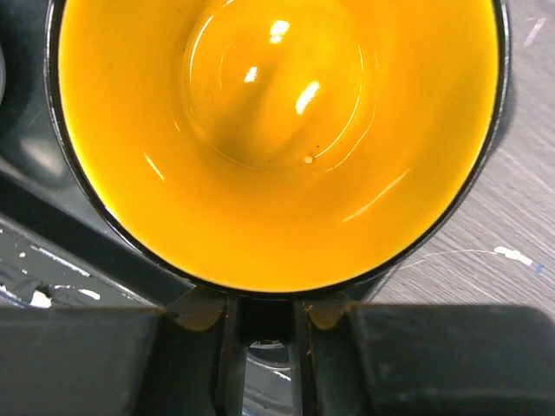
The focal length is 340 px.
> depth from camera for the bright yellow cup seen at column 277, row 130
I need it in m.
0.139
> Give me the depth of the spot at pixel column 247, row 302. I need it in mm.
96
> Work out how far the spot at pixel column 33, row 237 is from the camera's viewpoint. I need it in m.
0.207
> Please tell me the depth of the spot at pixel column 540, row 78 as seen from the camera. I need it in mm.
218
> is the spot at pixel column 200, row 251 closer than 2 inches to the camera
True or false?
false
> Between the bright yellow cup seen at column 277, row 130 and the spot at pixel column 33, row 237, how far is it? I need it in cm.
17.1
